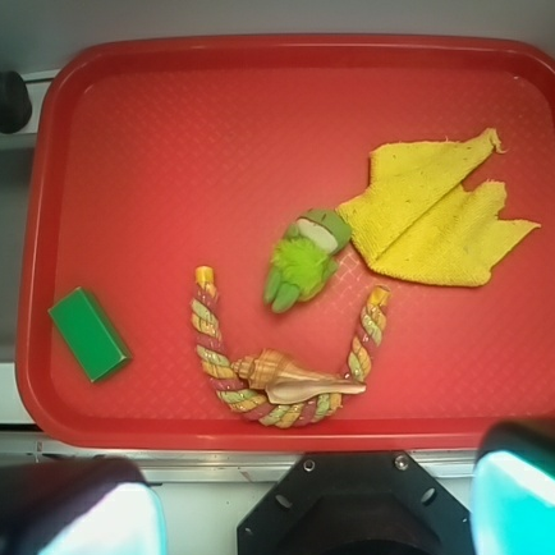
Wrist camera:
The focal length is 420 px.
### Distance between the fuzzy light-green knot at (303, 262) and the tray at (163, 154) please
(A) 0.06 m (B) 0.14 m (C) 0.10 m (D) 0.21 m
B

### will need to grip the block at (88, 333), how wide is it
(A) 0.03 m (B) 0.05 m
A

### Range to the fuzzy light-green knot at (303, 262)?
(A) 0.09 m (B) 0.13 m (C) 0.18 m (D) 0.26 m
D

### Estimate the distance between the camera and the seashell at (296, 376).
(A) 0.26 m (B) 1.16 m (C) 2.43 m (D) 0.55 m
A

